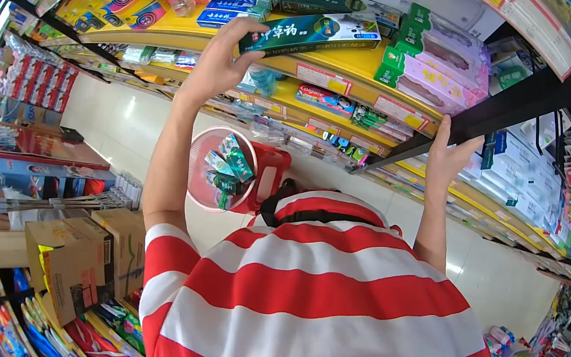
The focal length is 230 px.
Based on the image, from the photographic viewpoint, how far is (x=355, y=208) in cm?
42.5

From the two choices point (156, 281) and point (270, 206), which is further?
point (270, 206)

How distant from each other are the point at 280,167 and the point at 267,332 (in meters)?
1.086

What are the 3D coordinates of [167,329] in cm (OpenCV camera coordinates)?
(-10.1, 12.6, 13.8)

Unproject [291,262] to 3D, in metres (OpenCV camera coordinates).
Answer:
(0.007, 0.095, 0.245)

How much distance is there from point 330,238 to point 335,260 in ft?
0.165

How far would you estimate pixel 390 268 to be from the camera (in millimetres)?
232

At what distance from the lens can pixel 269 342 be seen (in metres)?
0.149

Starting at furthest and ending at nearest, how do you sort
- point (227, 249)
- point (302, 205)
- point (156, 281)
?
point (302, 205) > point (227, 249) > point (156, 281)

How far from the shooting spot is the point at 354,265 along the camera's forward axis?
23.9 centimetres

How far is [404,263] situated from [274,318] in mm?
174

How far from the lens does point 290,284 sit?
212 millimetres

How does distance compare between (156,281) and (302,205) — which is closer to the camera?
(156,281)

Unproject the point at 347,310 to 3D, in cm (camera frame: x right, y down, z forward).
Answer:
(5.7, 12.3, 17.9)

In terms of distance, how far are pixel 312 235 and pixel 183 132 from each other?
227mm

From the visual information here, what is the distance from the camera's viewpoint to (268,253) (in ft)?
0.849

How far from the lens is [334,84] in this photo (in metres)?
0.332

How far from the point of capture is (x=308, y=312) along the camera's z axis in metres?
0.178

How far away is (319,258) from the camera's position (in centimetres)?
25.3

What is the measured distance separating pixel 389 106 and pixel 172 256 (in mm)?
371

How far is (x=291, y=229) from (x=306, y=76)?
244 mm

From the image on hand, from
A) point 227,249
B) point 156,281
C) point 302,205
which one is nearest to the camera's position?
point 156,281
